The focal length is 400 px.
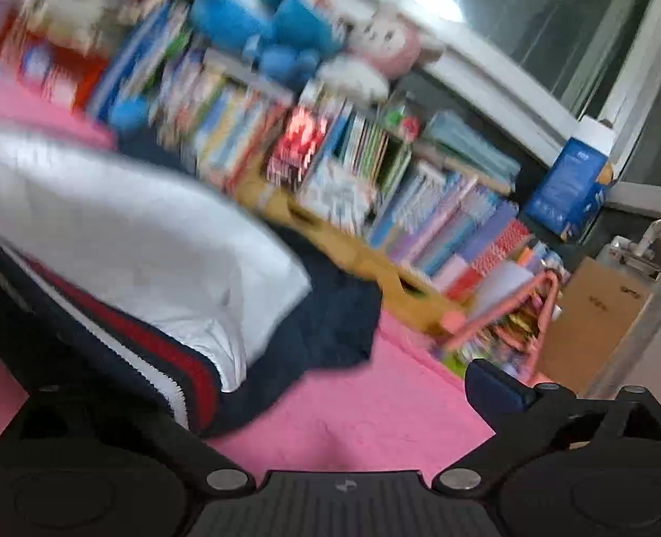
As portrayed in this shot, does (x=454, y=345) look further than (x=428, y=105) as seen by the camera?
No

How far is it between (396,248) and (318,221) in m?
0.156

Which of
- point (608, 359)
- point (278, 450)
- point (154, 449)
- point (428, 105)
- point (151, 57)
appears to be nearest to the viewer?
point (154, 449)

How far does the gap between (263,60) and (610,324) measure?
789 mm

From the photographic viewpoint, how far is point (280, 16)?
647mm

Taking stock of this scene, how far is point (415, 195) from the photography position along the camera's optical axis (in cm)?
71.8

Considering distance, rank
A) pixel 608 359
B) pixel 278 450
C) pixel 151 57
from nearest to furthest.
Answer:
1. pixel 278 450
2. pixel 608 359
3. pixel 151 57

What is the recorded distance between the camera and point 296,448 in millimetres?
259

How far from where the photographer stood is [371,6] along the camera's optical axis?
77.0 centimetres

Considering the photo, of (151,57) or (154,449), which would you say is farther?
(151,57)

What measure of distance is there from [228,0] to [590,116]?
35.69 inches

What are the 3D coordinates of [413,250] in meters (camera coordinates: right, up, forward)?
(0.156, 0.033, 0.748)

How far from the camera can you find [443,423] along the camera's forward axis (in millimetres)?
430

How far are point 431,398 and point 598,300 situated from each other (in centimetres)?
38.9

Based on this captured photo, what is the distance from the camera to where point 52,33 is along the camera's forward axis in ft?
1.679

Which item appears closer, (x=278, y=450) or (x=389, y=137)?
(x=278, y=450)

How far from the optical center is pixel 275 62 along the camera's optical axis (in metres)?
0.676

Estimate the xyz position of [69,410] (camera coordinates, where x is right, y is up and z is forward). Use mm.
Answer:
(-59, -32, 72)

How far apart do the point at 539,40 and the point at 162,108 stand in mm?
943

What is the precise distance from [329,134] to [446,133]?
235mm

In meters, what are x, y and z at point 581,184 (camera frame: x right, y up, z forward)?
(0.492, 0.168, 0.666)

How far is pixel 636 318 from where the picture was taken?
519 millimetres

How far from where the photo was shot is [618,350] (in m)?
0.528
